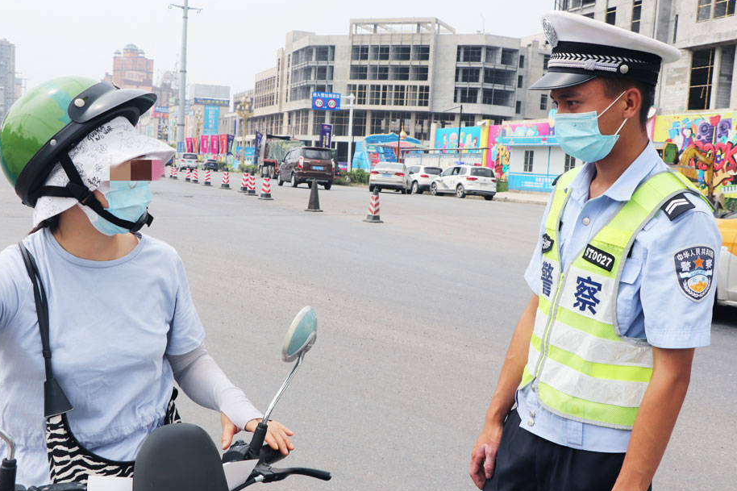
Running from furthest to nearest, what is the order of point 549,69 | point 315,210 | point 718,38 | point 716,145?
point 718,38 → point 716,145 → point 315,210 → point 549,69

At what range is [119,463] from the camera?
173 centimetres

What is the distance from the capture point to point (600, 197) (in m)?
1.81

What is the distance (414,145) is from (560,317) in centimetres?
6358

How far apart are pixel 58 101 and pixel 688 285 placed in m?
1.55

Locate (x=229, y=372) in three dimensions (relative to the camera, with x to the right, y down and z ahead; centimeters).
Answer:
(-97, 88, 483)

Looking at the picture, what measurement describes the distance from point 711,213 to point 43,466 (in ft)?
5.50

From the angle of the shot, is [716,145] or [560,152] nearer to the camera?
[716,145]

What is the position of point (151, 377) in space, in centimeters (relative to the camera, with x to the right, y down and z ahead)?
(-57, 35, 181)

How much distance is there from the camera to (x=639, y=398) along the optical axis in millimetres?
1697

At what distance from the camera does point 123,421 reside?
175 cm

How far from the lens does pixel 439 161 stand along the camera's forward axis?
5166 cm

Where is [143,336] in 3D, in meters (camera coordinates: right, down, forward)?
(-0.58, 0.24, 1.80)

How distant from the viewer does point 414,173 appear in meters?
34.5

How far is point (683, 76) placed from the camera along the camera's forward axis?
38.5 metres

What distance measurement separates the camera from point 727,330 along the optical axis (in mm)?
7043

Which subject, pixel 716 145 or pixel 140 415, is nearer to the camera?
pixel 140 415

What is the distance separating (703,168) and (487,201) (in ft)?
30.5

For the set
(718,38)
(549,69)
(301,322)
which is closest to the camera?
(301,322)

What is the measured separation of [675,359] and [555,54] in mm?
865

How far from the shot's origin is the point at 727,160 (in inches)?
1135

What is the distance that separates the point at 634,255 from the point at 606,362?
0.89 feet
